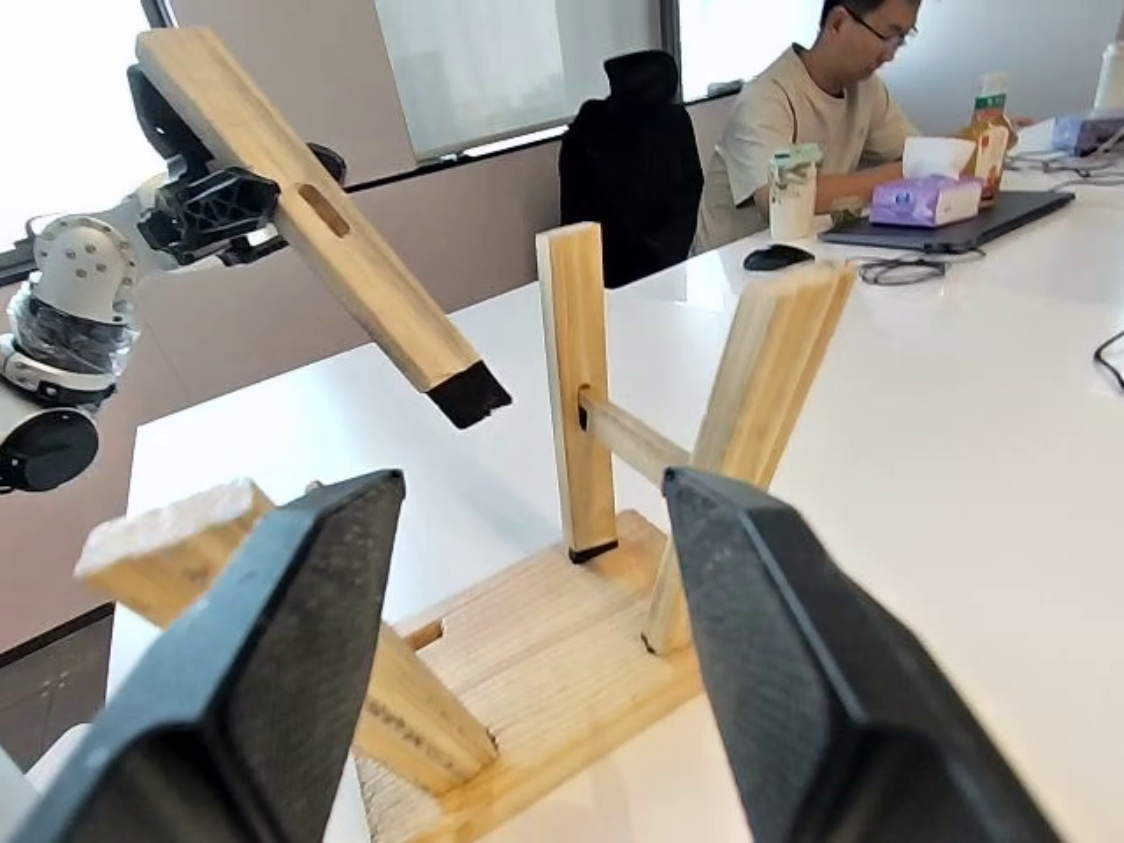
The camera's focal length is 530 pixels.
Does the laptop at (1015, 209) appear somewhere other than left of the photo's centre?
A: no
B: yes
B
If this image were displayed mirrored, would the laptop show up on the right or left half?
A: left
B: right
A
